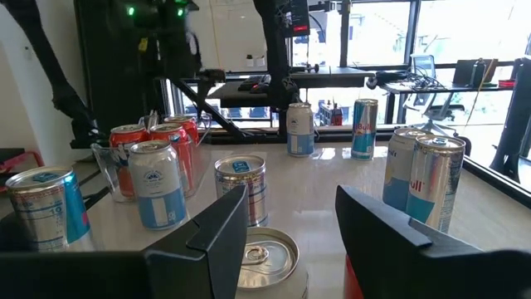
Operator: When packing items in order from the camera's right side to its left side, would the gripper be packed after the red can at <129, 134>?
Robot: no
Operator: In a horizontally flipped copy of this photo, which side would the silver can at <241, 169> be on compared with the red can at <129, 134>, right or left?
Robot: left
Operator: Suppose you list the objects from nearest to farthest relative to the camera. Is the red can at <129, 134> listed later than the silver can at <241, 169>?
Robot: yes
